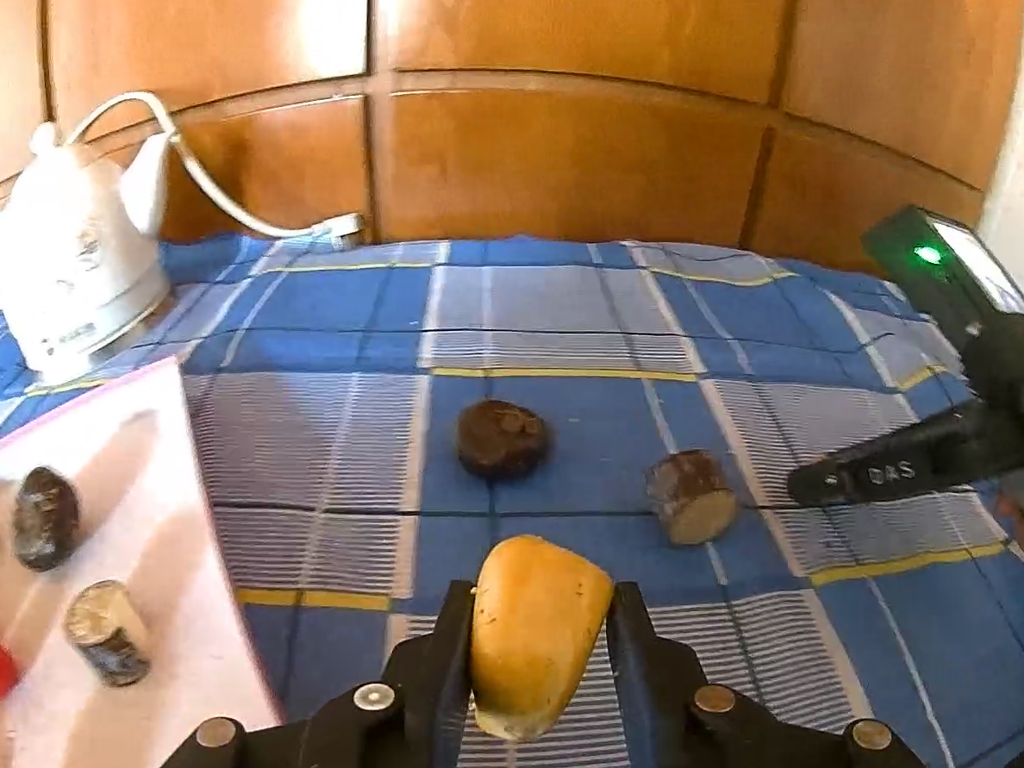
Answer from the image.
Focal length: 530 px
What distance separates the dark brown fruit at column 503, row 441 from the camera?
23.8 centimeters.

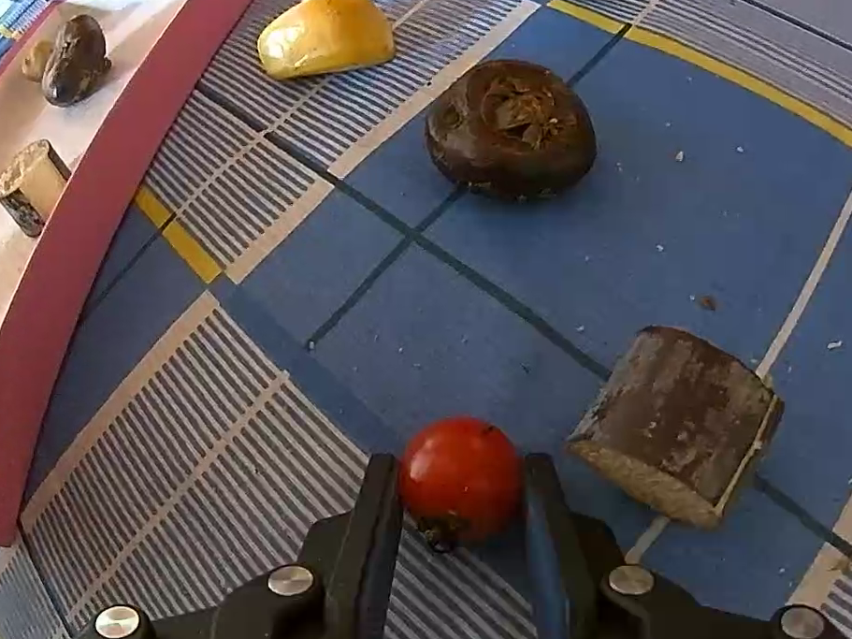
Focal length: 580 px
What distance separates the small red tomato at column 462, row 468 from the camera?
10.8 centimeters.

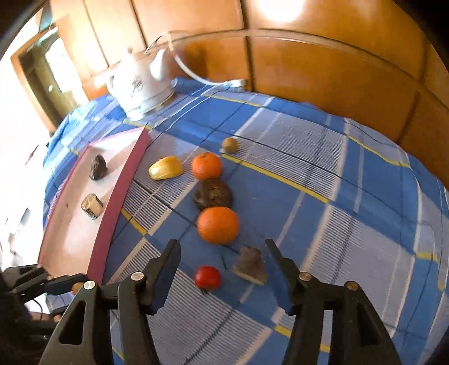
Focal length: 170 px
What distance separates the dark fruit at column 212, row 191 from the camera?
19.4 centimeters.

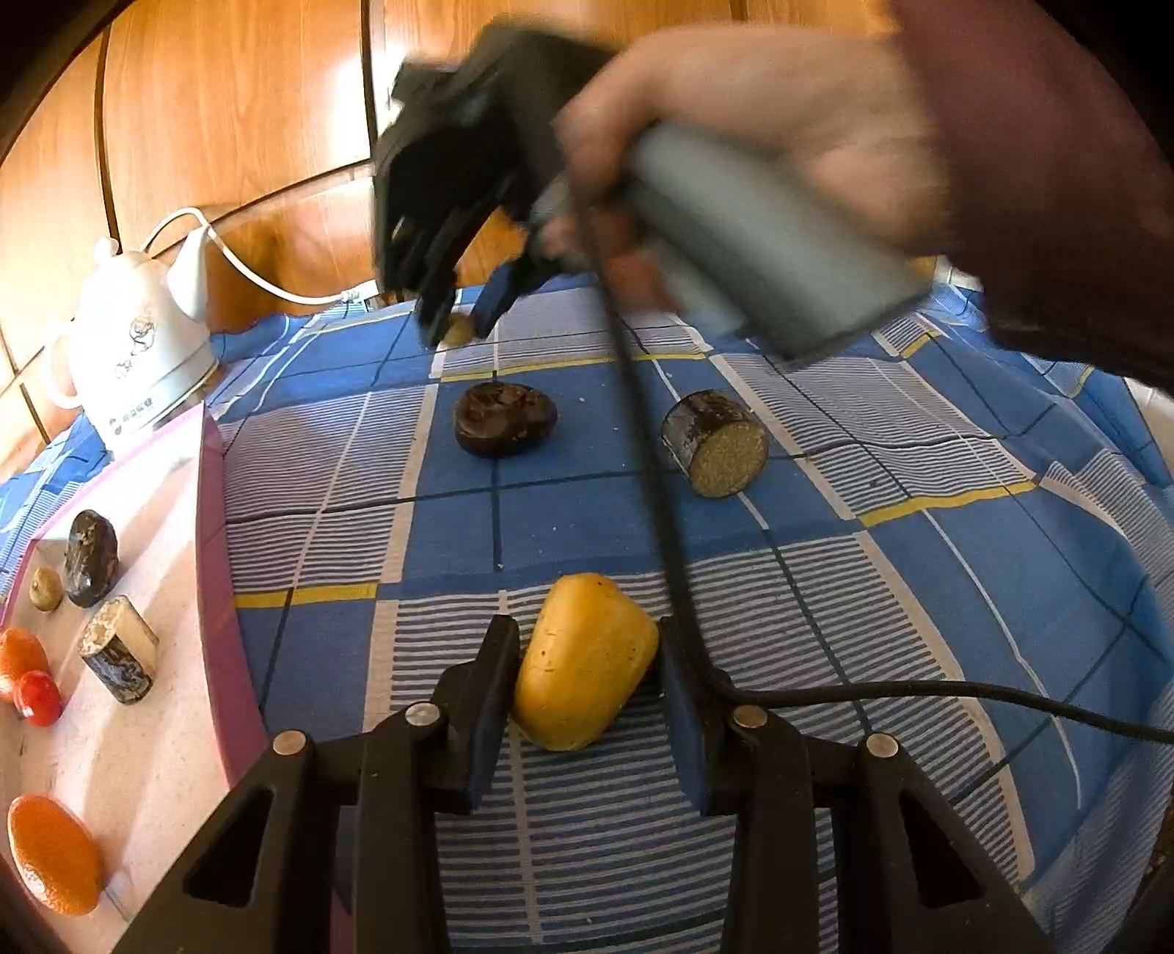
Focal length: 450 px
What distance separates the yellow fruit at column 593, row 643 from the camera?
9.7 centimeters.

